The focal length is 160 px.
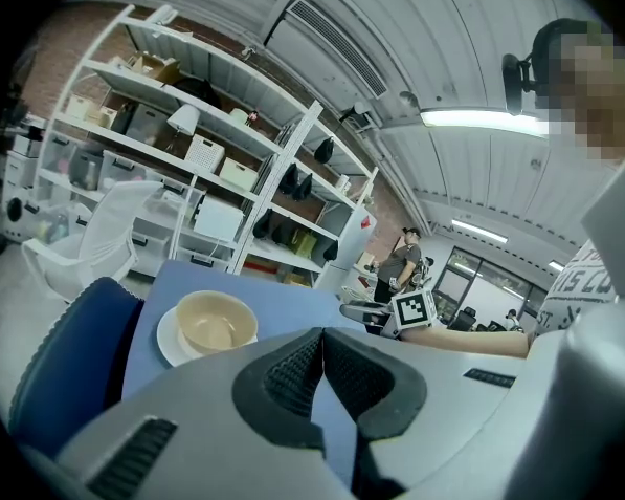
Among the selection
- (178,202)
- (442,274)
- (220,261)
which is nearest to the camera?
(178,202)

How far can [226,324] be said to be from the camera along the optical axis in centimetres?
23.3

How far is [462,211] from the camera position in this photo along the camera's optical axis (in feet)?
7.618

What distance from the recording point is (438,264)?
397.8cm

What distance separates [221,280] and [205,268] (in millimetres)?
57

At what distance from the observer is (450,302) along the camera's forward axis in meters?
3.531

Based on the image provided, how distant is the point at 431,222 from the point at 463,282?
2017 mm

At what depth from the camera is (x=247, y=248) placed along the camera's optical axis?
4.158 feet

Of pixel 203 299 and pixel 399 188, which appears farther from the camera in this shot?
pixel 399 188

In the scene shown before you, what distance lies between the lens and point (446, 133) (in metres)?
1.353

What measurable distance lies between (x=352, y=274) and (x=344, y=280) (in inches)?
11.89

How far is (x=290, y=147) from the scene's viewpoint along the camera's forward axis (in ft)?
3.695

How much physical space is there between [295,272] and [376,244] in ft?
6.997

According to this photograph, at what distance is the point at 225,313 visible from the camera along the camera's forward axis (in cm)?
24.0

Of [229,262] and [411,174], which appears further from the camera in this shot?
[411,174]

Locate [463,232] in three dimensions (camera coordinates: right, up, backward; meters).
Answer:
(4.217, 0.506, -3.384)

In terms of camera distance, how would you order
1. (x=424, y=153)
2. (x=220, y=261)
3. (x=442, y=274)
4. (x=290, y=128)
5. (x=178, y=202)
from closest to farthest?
(x=178, y=202)
(x=220, y=261)
(x=290, y=128)
(x=424, y=153)
(x=442, y=274)

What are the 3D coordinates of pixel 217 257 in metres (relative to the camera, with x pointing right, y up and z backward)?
(-0.803, -0.061, -1.229)

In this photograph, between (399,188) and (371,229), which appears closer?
(371,229)

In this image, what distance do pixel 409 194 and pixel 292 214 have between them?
257.3cm

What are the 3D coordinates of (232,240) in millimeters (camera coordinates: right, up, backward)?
(-650, 77, -1222)

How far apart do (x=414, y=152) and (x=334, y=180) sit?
1.493 meters

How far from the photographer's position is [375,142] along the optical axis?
6.157 ft
